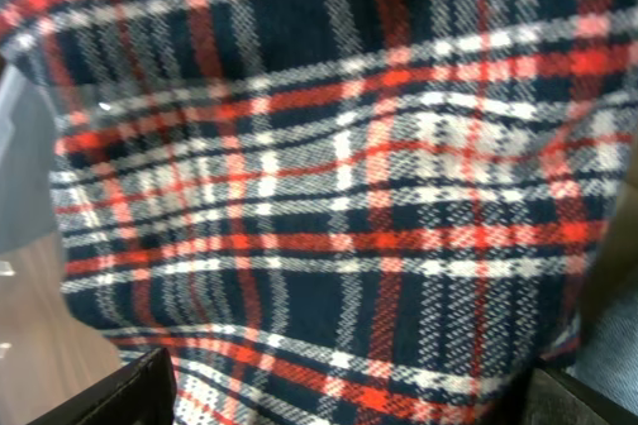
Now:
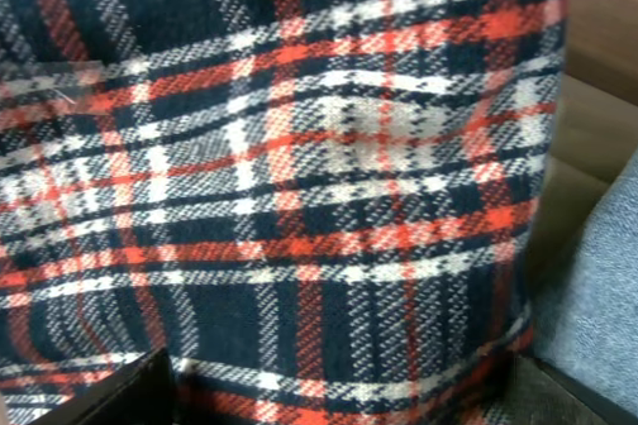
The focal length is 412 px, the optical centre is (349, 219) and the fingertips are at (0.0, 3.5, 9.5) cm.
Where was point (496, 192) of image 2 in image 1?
[572, 208]
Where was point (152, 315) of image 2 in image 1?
[251, 294]
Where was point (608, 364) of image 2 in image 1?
out of view
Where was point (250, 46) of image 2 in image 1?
[358, 69]
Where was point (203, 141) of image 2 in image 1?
[311, 147]
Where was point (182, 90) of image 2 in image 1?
[298, 105]
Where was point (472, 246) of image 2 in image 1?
[545, 254]
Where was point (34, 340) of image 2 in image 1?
[152, 309]
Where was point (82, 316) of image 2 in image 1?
[192, 292]
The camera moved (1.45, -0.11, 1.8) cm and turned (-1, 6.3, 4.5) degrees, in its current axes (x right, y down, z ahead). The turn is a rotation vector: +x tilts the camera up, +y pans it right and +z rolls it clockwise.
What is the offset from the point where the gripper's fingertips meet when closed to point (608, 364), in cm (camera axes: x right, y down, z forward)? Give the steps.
In image 1: out of view, so can't triangulate
Depth by eye ≈ 8.7 cm
Right of the camera = (x − centre x) × depth ÷ focal length = (608 − 349) × 8.7 ÷ 412 = 5.5 cm
Down from the camera = (y − centre y) × depth ÷ focal length = (364 − 219) × 8.7 ÷ 412 = 3.1 cm
From the fingertips = (right, down, depth) − fingertips = (5.5, 3.1, 8.7) − (0.0, 3.5, 9.5) = (5.5, -0.4, -0.8) cm
Would closing now pinch that exact spot? no
